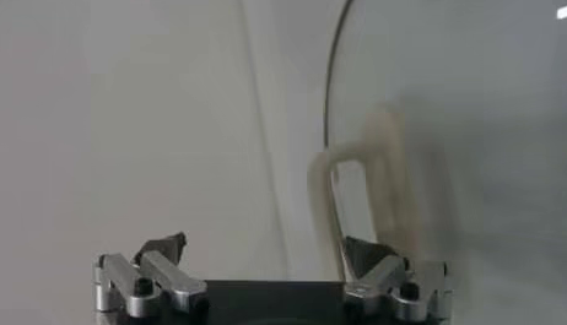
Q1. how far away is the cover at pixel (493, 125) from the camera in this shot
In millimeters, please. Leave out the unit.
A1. 189

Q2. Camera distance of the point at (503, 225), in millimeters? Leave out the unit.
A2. 196

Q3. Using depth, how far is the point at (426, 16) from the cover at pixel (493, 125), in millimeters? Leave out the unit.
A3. 67

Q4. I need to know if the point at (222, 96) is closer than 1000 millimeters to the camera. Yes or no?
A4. Yes.

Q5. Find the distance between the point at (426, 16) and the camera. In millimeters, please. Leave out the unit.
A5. 212

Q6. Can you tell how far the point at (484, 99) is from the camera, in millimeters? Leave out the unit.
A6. 190

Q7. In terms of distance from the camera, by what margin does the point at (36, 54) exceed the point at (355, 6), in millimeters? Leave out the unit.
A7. 247

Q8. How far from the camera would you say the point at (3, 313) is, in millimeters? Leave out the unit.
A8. 511

